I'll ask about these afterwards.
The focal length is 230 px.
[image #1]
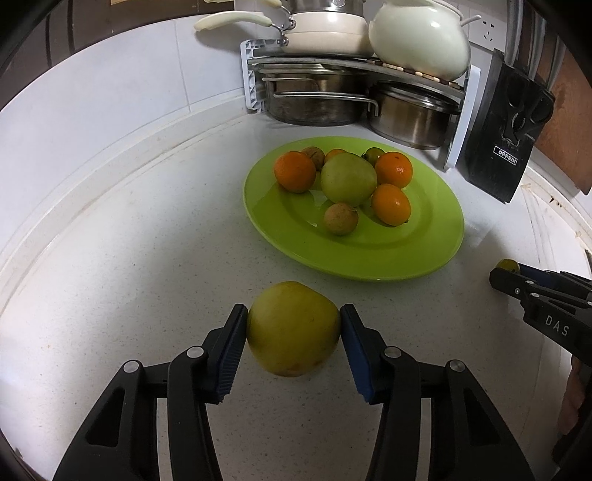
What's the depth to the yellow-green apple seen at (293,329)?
The yellow-green apple seen at (293,329) is at a depth of 9.4 centimeters.
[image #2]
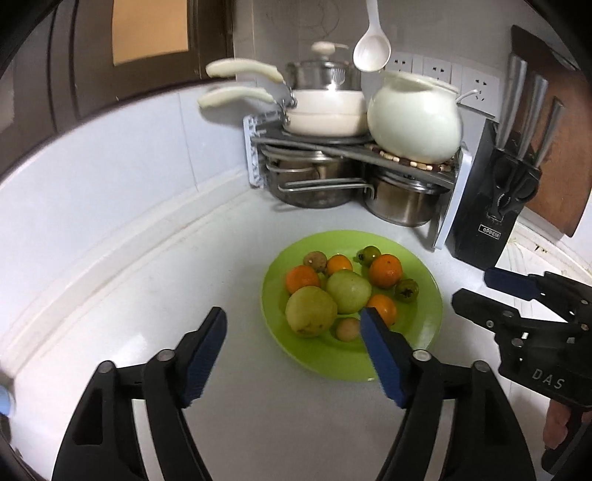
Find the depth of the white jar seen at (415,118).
The distance between the lens and the white jar seen at (415,118) is 22.6 centimeters.
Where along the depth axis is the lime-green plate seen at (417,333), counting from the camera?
The lime-green plate seen at (417,333) has a depth from the camera of 21.0 centimeters.
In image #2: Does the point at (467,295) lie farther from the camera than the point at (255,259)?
no
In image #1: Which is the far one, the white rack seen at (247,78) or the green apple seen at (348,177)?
From the camera's viewpoint, the farther of the white rack seen at (247,78) and the green apple seen at (348,177) is the white rack.
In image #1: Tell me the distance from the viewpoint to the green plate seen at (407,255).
The camera is separated from the green plate seen at (407,255) by 15.7 centimeters.
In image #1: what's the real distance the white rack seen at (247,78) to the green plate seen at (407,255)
The straight-line distance between the white rack seen at (247,78) and the green plate seen at (407,255) is 42.3 centimeters.
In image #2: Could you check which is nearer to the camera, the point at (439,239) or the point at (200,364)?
Checking the point at (439,239) against the point at (200,364), the one with less depth is the point at (200,364).
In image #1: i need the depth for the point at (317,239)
The point at (317,239) sits 17.1 centimeters from the camera.
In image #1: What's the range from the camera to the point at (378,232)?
The distance between the lens and the point at (378,232) is 18.4 centimeters.
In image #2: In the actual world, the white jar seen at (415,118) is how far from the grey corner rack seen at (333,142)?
Measured point to point, the white jar seen at (415,118) and the grey corner rack seen at (333,142) are 13.9 centimeters apart.
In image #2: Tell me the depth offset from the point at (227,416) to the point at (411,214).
Depth-wise, the point at (411,214) exceeds the point at (227,416) by 19.4 centimeters.
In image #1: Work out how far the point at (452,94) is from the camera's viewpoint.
In camera coordinates, the point at (452,94) has a depth of 18.0 centimeters.
